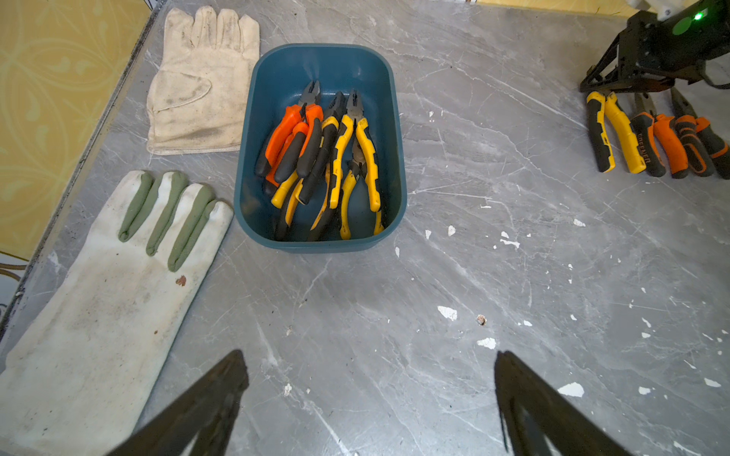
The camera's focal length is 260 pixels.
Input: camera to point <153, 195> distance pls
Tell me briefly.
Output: Around 0.295 m.
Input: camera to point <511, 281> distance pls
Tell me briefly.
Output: Around 0.291 m.
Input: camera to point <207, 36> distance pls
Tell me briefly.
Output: Around 0.384 m.
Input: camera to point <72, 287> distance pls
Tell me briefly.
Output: Around 0.255 m.
